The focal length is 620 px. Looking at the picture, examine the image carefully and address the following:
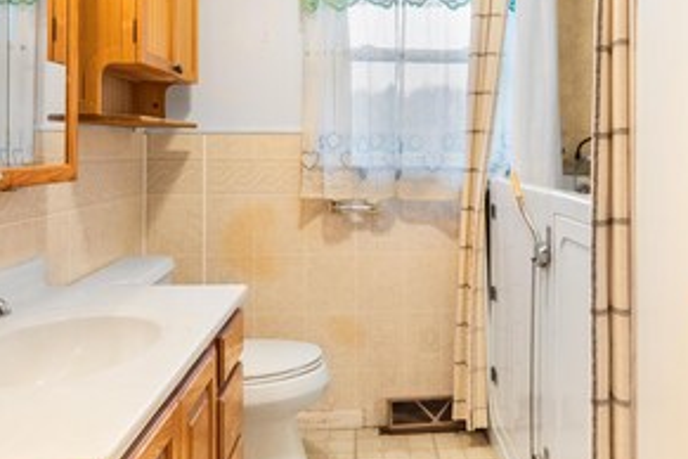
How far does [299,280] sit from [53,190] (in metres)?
1.09

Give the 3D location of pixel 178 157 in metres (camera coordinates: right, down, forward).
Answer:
(-0.67, -0.32, 2.63)

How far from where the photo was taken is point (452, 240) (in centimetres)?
263

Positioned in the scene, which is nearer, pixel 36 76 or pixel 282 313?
pixel 36 76

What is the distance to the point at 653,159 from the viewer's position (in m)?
0.84

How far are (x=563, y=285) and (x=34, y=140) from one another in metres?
1.32

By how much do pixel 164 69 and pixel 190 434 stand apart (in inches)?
46.8

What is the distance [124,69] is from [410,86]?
1.07 metres

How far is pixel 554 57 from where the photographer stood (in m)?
2.14

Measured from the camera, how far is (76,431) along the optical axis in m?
0.92

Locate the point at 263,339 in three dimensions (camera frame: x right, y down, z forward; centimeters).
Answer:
(-30, 41, 260)

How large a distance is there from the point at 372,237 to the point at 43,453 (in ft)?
6.10

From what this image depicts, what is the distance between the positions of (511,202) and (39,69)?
141 centimetres

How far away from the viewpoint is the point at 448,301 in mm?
2676

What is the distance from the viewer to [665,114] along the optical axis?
2.62ft

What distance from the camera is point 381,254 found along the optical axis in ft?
8.70

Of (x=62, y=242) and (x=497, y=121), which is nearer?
(x=62, y=242)

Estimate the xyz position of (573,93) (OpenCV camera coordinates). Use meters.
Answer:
(0.92, -0.55, 2.33)

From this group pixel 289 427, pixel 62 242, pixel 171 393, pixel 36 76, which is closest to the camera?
pixel 171 393

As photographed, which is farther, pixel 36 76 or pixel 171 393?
pixel 36 76

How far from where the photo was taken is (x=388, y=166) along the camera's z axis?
2501 mm

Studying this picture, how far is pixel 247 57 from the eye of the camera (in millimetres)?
2572

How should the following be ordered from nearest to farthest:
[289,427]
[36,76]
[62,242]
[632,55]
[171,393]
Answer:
[632,55] < [171,393] < [36,76] < [62,242] < [289,427]
